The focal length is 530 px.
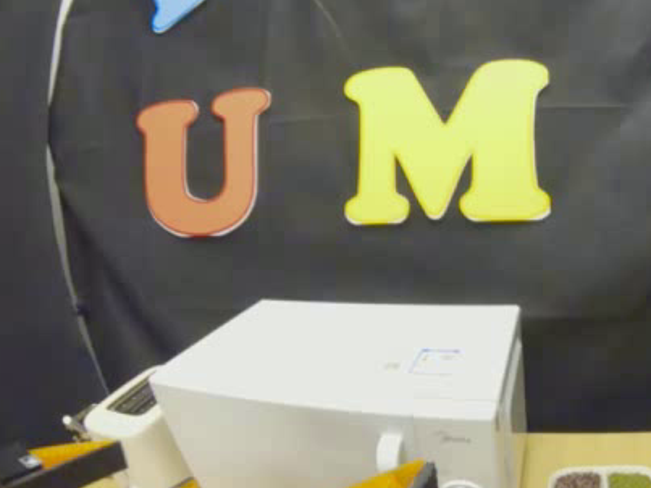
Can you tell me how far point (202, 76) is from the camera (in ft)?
3.15

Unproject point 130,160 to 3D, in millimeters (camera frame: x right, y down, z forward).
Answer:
(-447, -199, 1072)

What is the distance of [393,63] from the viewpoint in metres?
0.86

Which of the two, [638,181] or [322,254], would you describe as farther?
[322,254]

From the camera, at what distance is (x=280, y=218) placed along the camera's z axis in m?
0.95

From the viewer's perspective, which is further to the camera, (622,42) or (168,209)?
(168,209)

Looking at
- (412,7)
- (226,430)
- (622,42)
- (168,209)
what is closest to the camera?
(226,430)

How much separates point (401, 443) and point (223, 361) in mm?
274

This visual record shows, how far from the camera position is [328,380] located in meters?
0.55

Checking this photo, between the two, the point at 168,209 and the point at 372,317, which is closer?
the point at 372,317

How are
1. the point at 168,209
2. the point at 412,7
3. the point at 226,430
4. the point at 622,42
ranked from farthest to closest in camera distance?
the point at 168,209 → the point at 412,7 → the point at 622,42 → the point at 226,430

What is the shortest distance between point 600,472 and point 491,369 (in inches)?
11.20

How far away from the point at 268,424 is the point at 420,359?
19.1 centimetres

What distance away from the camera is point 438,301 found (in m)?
0.89

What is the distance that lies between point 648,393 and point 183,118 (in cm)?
106.4

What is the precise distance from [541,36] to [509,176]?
0.917ft

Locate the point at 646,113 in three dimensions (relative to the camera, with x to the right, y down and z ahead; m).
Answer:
(0.484, -0.247, 0.674)

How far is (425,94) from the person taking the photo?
33.20 inches

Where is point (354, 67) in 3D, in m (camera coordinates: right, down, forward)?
(0.029, -0.353, 0.884)

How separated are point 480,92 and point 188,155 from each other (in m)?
0.58

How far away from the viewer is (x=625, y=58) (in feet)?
2.22

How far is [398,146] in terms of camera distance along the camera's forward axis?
87.6cm

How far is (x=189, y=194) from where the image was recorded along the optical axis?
1.02 meters
